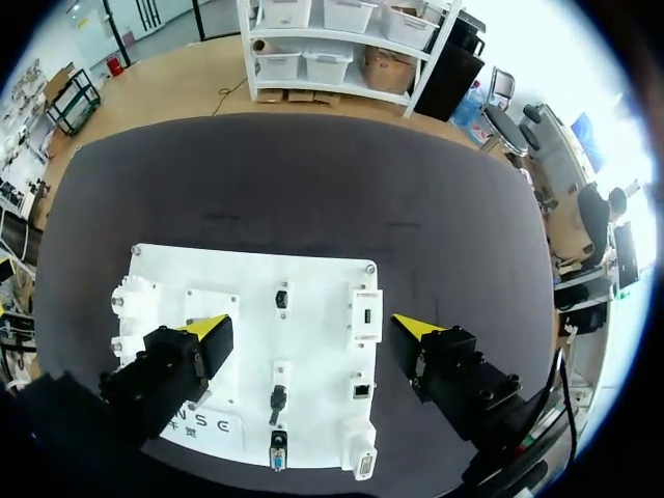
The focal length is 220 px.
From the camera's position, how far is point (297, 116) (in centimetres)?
29.1

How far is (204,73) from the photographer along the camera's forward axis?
123.9cm

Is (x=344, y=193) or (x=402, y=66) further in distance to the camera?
(x=402, y=66)

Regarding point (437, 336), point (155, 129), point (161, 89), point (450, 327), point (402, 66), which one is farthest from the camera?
point (161, 89)

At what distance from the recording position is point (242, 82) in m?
1.209

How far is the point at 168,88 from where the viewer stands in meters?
1.170

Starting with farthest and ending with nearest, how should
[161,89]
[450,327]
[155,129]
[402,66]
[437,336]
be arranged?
[161,89], [402,66], [155,129], [450,327], [437,336]

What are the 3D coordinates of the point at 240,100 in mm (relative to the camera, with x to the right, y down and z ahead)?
(-527, -942, 1158)

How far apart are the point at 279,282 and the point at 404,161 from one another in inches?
9.27

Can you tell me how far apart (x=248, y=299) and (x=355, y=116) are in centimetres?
132.1

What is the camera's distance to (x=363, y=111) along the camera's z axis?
120.6cm

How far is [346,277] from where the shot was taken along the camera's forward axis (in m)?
0.220

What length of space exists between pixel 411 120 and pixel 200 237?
4.877ft

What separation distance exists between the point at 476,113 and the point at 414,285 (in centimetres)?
160.7

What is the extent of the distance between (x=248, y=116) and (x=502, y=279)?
46.4cm

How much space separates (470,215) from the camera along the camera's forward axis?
271 mm

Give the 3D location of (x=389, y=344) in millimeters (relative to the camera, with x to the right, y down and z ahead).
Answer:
(75, 110, 210)

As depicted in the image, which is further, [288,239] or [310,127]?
[310,127]

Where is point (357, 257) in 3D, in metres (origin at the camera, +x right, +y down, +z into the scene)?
(0.040, 0.016, 0.235)

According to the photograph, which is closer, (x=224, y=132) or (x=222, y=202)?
(x=222, y=202)

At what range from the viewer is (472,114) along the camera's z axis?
1.088m

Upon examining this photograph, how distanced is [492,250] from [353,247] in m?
0.227

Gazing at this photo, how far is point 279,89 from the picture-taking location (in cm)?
116.0
